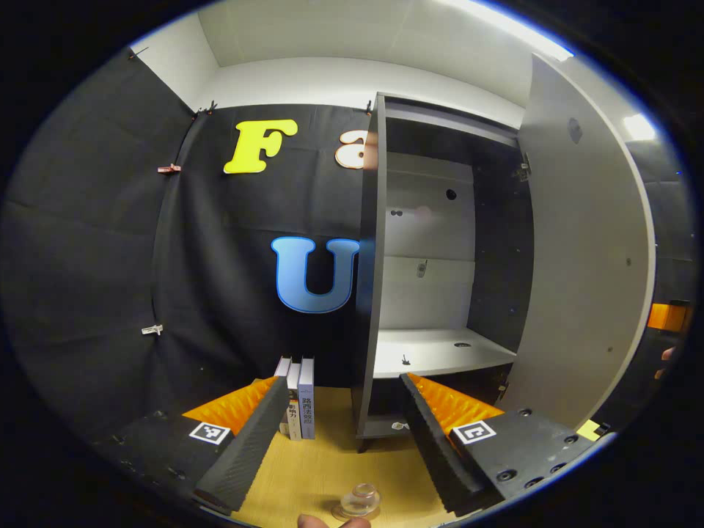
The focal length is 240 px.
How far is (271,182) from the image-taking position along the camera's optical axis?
76.0 cm

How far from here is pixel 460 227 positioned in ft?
2.073

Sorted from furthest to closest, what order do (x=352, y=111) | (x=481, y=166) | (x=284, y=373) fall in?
(x=352, y=111), (x=481, y=166), (x=284, y=373)

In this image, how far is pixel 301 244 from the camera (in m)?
0.763

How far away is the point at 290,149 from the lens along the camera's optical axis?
0.773 metres

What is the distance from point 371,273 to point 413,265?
0.938ft

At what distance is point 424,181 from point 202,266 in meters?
0.804

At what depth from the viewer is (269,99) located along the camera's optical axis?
76.8 centimetres

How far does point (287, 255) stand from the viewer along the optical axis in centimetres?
75.6

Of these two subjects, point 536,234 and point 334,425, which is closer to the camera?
point 536,234

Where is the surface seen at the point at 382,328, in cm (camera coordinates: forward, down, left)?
(63.1, 20.6, -8.6)

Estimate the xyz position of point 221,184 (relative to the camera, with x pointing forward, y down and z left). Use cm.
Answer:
(72.7, -33.8, 47.9)

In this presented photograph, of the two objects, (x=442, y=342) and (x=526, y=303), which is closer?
(x=526, y=303)

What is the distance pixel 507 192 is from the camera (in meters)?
0.467

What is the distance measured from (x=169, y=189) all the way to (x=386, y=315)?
0.943 m

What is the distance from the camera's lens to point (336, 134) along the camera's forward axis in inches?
31.77

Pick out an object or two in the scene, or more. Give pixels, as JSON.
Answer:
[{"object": "clear bottle", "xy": [360, 500]}, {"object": "wooden table", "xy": [322, 469]}, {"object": "half-open cabinet door", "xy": [581, 264]}]

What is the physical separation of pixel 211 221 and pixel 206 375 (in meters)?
0.689
